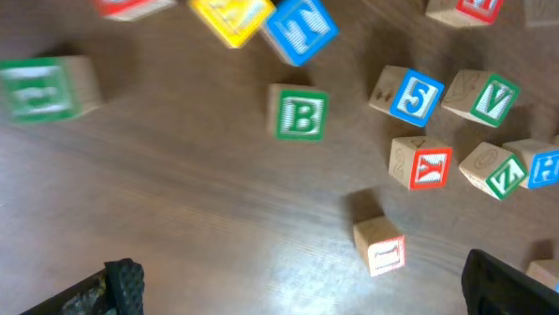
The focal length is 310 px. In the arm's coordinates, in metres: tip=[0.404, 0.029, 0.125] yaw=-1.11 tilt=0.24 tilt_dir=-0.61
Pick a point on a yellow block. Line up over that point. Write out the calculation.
Yellow block: at (235, 15)
Spot straight below the gripper: (254, 152)
Gap right in the picture ≈ -0.010 m
Gap up in the picture ≈ 0.084 m
Picture right, in the arm's axes = (cos(yaw), sin(yaw)) = (cos(-1.11), sin(-1.11)) = (0.445, -0.896)
Picture up, in the arm's axes = (-sin(yaw), cos(yaw)) = (0.896, 0.445)
Move = gap right × picture right + gap up × picture up = -0.010 × (0.445, -0.896) + 0.084 × (0.896, 0.445) = (0.071, 0.046) m
New position = tip + move = (0.404, 0.029) + (0.071, 0.046) = (0.475, 0.075) m
Length of the move = √(0.071² + 0.046²) = 0.085 m
Already lined up (within 0.02 m)? 0.085 ≥ 0.02, so no
